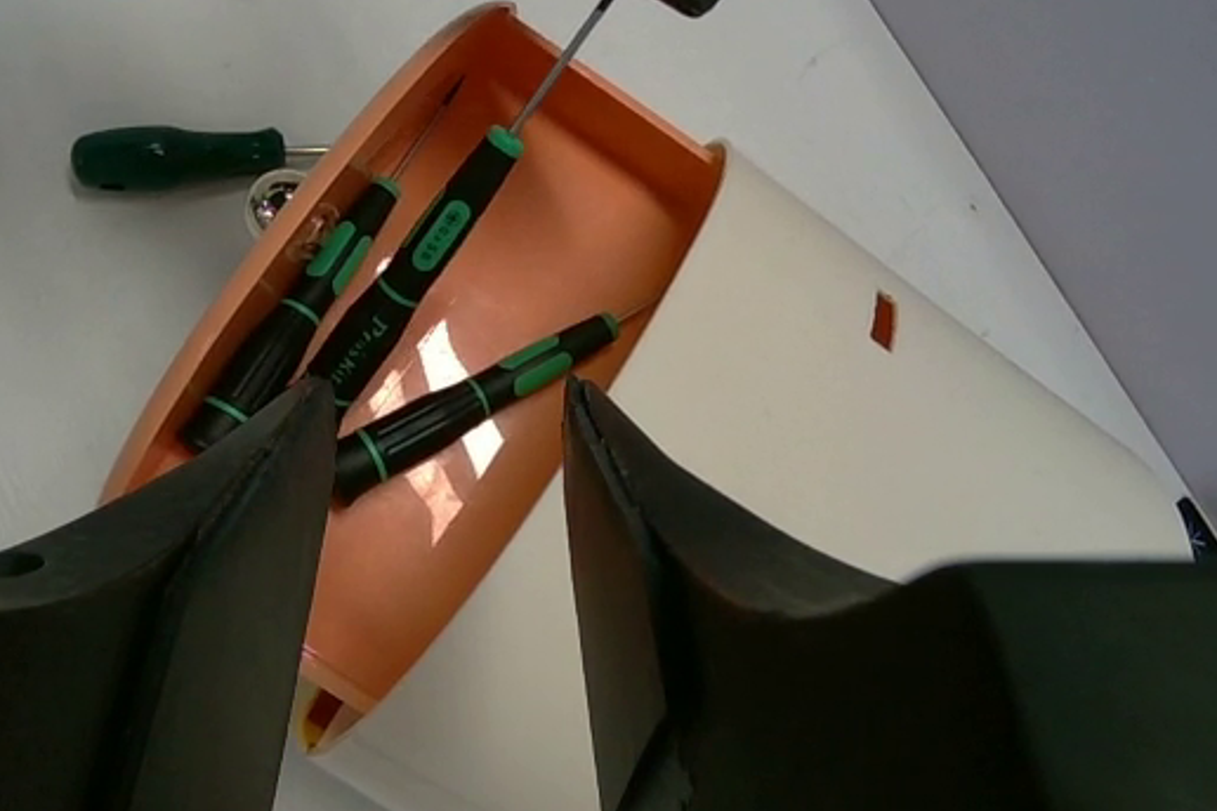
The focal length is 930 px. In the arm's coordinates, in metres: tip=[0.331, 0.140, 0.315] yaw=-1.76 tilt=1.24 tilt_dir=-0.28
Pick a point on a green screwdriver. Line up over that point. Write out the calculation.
Green screwdriver: pixel (352, 354)
Going straight down, the gripper lands at: (364, 492)
Error right in the picture ~ -0.007 m
Error up in the picture ~ 0.033 m
Picture right, in the arm's axes = (cos(yaw), sin(yaw)) = (cos(-1.76), sin(-1.76)) = (-0.188, -0.982)
Picture up, in the arm's axes = (-sin(yaw), cos(yaw)) = (0.982, -0.188)
Move = error right * picture right + error up * picture up = -0.007 * (-0.188, -0.982) + 0.033 * (0.982, -0.188) = (0.034, 0.001) m
Target = tip + move = (0.331, 0.140) + (0.034, 0.001) = (0.365, 0.141) m
Length of the move = sqrt(0.034**2 + 0.001**2) = 0.034 m
Lined up already (within 0.02 m)? 0.034 >= 0.02, so no
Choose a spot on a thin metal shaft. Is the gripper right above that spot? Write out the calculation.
Thin metal shaft: pixel (545, 90)
Going straight down, the gripper lands at: (364, 492)
Error right in the picture ~ 0.047 m
Error up in the picture ~ 0.121 m
Picture right, in the arm's axes = (cos(yaw), sin(yaw)) = (cos(-1.76), sin(-1.76)) = (-0.188, -0.982)
Picture up, in the arm's axes = (-sin(yaw), cos(yaw)) = (0.982, -0.188)
Move = error right * picture right + error up * picture up = 0.047 * (-0.188, -0.982) + 0.121 * (0.982, -0.188) = (0.110, -0.069) m
Target = tip + move = (0.331, 0.140) + (0.110, -0.069) = (0.441, 0.071) m
Length of the move = sqrt(0.110**2 + (-0.069)**2) = 0.130 m
Lined up (within 0.02 m)? 0.130 >= 0.02, so no
